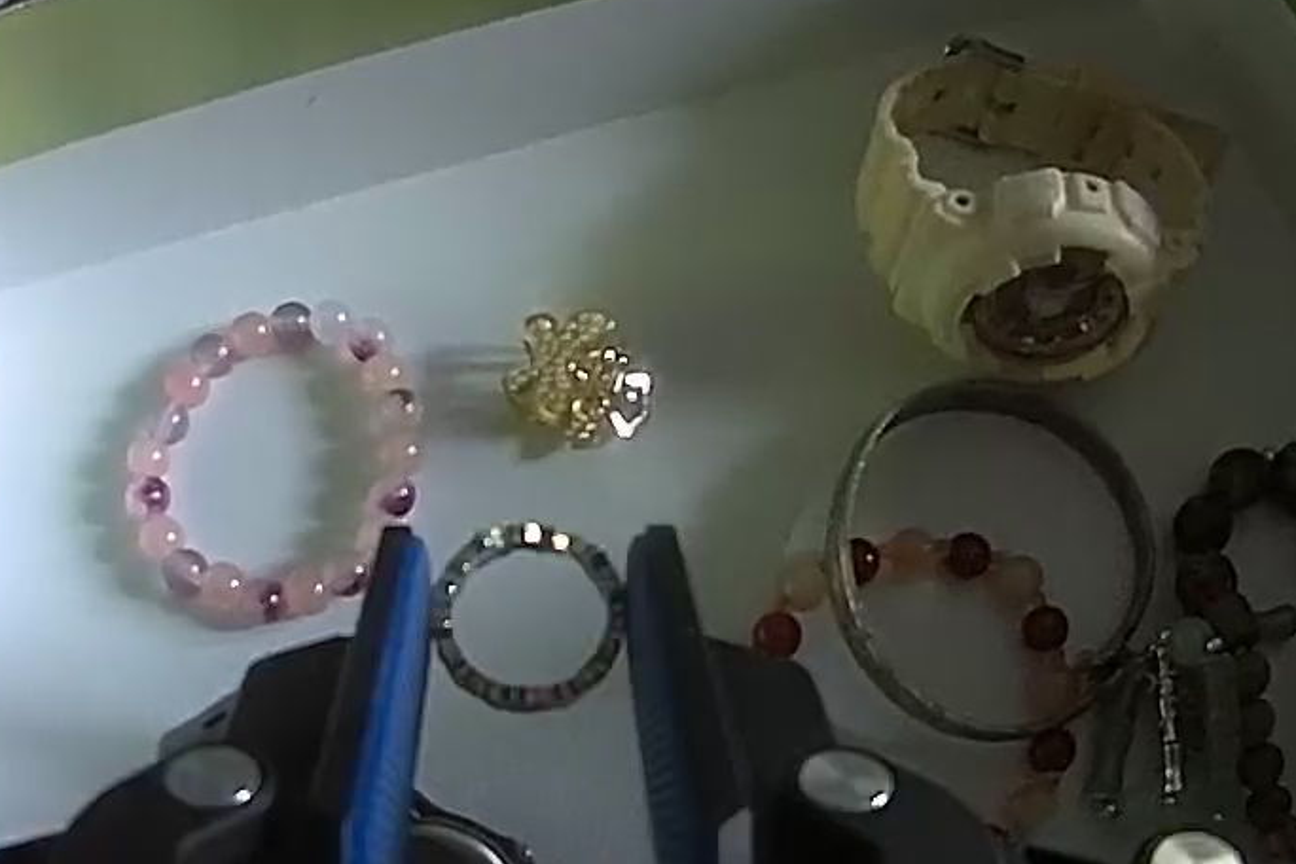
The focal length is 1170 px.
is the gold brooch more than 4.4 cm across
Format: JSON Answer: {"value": false}
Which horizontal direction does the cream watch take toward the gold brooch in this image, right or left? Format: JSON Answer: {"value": "left"}
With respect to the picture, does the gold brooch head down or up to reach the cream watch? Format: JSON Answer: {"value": "up"}
